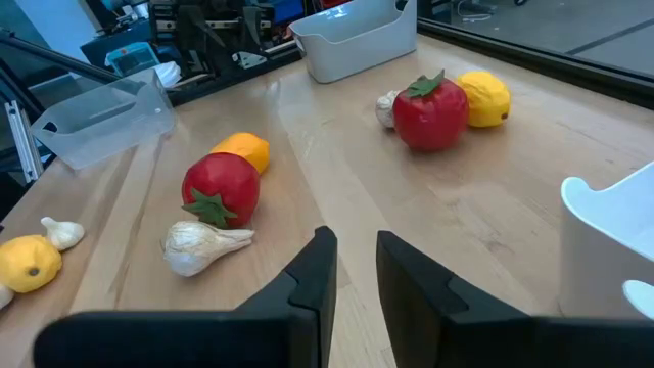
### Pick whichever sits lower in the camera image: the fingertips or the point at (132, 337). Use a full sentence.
The point at (132, 337) is lower in the camera image.

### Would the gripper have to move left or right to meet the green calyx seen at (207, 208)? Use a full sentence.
From the hand's current position, the green calyx seen at (207, 208) is to the left.

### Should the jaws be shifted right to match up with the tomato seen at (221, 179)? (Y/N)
N

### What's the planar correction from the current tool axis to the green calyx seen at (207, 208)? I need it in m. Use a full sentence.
To center the green calyx seen at (207, 208) on the tool axis, the gripper moves 0.115 m left and 0.061 m down.

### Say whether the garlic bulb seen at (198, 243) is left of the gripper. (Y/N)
Y

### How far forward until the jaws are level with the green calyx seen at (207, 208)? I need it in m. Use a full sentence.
The forward offset of the green calyx seen at (207, 208) from the gripper's fingertips along the tool axis is 0.163 m.

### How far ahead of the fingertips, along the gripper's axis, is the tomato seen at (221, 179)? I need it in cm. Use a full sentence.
Moving straight along its axis, the tool tip reaches the level of the tomato seen at (221, 179) after 16.9 cm.

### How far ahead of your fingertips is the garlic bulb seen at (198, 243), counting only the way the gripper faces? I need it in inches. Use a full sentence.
The fingertips would draw even with the garlic bulb seen at (198, 243) after a forward move of 5.1 in.

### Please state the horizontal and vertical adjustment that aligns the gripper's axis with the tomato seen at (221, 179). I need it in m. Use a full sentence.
To center the tomato seen at (221, 179) on the tool axis, the gripper moves 0.102 m left and 0.037 m down.

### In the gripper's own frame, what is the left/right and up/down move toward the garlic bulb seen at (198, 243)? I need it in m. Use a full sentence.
The in-plane displacement from the gripper axis to the garlic bulb seen at (198, 243) amounts to 0.113 m left and 0.077 m down.

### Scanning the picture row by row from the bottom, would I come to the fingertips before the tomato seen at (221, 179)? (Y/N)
Y.

